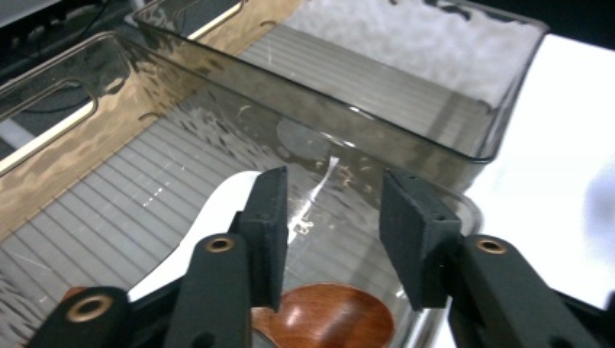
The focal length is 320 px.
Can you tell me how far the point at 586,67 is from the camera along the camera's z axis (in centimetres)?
30.9

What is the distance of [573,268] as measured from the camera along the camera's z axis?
7.73 inches

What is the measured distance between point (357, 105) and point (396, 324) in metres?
0.177

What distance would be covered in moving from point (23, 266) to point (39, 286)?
21 millimetres

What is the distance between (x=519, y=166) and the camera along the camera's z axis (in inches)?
9.50

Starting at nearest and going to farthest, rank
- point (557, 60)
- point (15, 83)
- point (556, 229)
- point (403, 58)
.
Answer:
1. point (15, 83)
2. point (556, 229)
3. point (403, 58)
4. point (557, 60)

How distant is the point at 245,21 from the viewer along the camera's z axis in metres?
0.326

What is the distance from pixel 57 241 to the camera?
8.19 inches

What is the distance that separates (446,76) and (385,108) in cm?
6.6

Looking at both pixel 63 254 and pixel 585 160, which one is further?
pixel 585 160

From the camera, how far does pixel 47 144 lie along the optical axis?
21.5 centimetres

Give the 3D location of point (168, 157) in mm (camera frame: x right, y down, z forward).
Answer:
(-107, -12, 245)

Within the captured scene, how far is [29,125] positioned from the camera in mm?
202

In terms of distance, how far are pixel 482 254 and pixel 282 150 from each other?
0.149 m

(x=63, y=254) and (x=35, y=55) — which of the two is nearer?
(x=63, y=254)

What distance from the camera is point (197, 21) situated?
0.922 ft

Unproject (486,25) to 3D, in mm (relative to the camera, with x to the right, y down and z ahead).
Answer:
(139, -114, 239)

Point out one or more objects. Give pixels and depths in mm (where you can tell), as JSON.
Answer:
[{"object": "white spoon", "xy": [221, 208]}, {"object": "reddish wooden spoon", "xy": [328, 318], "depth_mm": 163}]
